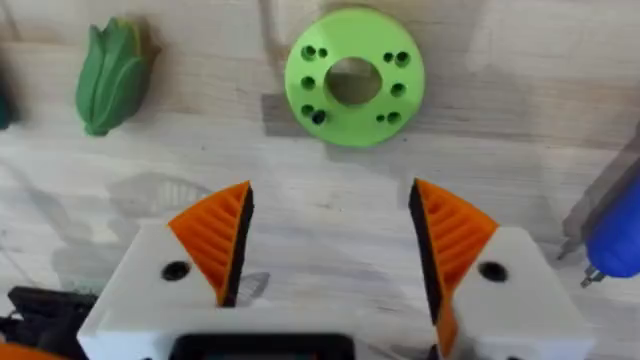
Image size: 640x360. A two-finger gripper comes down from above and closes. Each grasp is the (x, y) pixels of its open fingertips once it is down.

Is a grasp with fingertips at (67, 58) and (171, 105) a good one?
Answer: Yes

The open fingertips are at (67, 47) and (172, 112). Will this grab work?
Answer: Yes

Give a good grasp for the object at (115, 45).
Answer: [[83, 58], [157, 97]]

